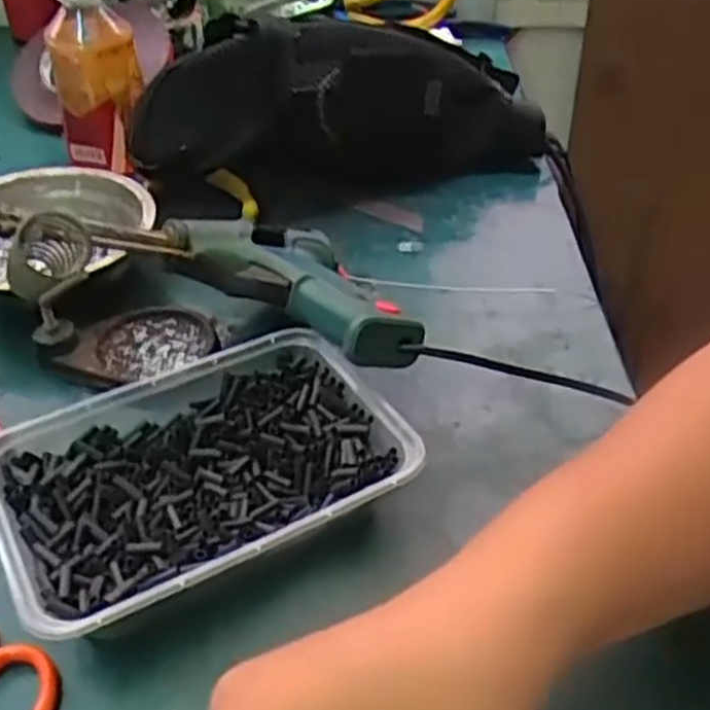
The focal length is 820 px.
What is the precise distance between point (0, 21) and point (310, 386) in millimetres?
600

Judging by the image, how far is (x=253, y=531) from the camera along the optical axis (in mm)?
333

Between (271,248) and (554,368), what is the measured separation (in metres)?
0.162

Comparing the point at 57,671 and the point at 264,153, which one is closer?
the point at 57,671

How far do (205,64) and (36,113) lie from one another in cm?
21.8

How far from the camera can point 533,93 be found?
795 mm

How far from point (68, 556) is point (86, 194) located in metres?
0.272

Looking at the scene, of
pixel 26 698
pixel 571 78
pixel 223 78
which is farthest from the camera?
pixel 571 78

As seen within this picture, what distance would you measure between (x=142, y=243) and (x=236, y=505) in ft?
0.479

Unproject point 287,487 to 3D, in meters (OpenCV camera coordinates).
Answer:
(-0.029, 0.058, 0.355)

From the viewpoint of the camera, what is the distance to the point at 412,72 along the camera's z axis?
534 mm

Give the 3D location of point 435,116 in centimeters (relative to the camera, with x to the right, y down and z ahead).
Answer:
(5.5, -16.0, 55.2)

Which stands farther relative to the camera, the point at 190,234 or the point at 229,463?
the point at 190,234

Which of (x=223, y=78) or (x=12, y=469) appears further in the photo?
(x=223, y=78)

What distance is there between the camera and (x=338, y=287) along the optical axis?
39.5cm

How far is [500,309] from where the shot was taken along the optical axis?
46.8cm

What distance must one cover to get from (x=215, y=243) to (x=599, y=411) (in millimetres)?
213

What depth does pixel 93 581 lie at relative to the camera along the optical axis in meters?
0.306

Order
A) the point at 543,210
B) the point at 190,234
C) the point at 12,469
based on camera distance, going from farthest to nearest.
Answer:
the point at 543,210, the point at 190,234, the point at 12,469

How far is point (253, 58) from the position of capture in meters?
0.492

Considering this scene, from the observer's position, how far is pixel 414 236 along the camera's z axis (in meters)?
0.523

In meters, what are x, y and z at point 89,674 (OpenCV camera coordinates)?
(-0.100, 0.121, 0.308)

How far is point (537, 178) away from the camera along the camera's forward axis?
0.569 meters
